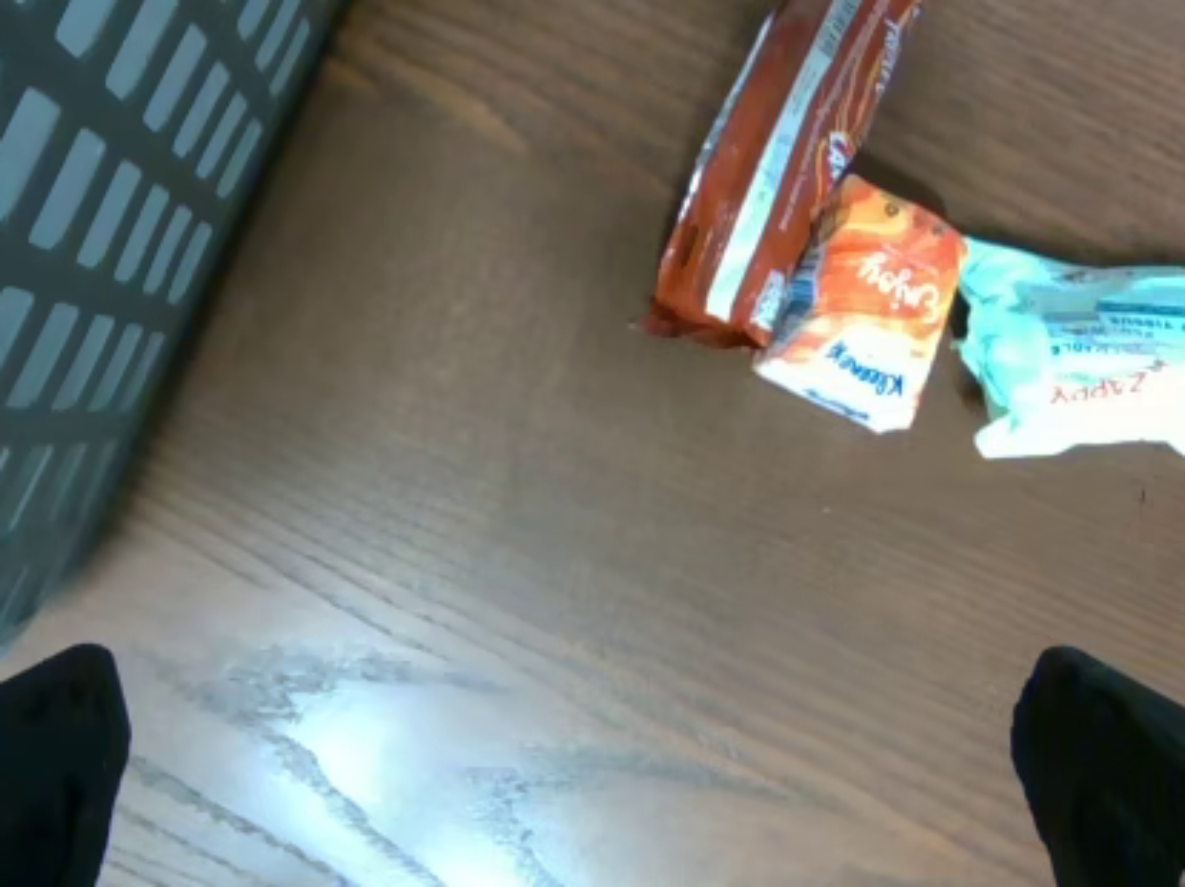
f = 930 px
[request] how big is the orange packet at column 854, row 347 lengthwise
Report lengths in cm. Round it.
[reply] 7 cm
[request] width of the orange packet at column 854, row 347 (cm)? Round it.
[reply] 5 cm
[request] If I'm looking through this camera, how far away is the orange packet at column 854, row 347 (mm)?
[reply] 305 mm
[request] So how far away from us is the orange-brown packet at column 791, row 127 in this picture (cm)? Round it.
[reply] 31 cm
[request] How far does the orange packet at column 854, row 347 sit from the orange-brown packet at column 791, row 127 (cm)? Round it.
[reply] 8 cm
